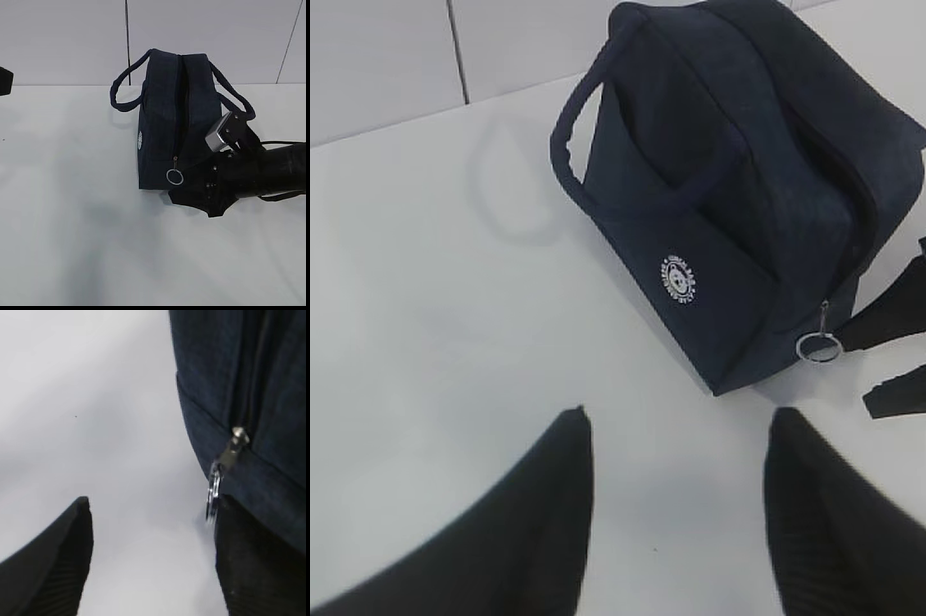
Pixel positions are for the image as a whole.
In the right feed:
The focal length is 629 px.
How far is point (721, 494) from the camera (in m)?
0.40
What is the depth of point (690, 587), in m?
0.37
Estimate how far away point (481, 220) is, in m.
0.51
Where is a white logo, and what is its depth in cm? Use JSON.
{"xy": [678, 276], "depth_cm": 40.8}
